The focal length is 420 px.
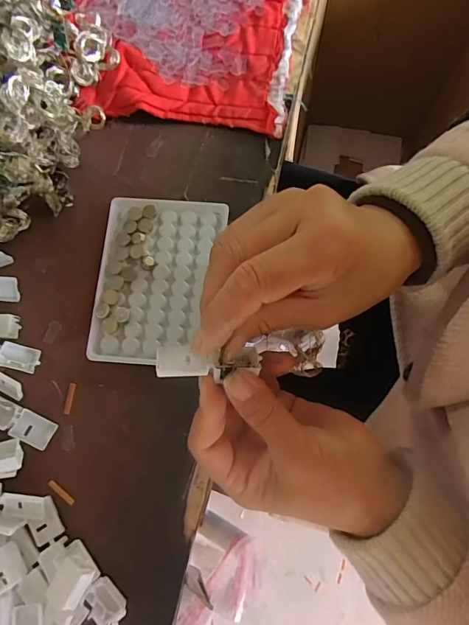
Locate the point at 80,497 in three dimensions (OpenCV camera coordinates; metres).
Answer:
(-0.107, 0.128, 0.290)

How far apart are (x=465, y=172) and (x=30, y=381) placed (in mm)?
321

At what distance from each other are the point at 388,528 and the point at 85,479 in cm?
19.9

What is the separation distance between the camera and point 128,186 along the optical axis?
0.341 metres

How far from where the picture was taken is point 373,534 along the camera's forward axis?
23.2 cm

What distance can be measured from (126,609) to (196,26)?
1.491ft

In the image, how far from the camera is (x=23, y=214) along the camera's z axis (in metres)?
0.329

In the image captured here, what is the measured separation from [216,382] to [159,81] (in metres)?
0.273

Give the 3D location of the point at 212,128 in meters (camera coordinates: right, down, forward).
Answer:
(-0.018, -0.155, 0.352)

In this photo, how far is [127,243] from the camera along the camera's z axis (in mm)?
322

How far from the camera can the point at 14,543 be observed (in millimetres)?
276

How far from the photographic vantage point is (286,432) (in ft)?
0.722

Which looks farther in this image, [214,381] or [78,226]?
[78,226]

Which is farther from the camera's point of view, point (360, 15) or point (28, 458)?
point (360, 15)

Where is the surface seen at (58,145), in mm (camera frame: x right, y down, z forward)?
(-135, -128, 322)

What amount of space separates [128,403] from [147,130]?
226 millimetres

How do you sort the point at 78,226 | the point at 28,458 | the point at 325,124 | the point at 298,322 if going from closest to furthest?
1. the point at 298,322
2. the point at 28,458
3. the point at 78,226
4. the point at 325,124

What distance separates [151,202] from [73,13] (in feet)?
0.607

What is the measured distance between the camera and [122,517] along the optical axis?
0.943 ft

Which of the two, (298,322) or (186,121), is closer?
(298,322)

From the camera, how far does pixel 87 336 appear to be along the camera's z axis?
315 millimetres

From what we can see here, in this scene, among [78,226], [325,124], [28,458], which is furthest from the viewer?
[325,124]

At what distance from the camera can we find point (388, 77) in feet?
3.127
